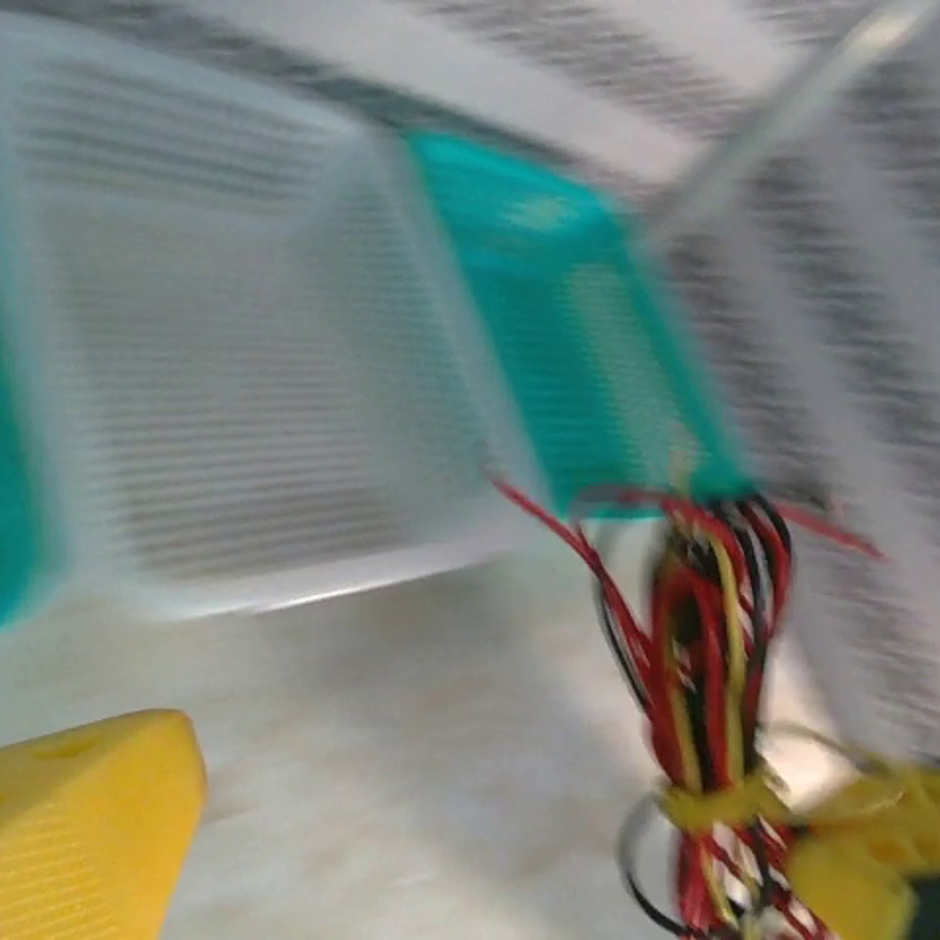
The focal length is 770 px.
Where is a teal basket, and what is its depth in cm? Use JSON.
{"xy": [608, 380], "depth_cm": 76.2}
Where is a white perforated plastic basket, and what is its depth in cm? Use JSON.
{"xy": [271, 410], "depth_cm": 51.8}
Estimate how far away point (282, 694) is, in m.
0.443
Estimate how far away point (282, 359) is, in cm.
54.3
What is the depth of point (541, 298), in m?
0.798
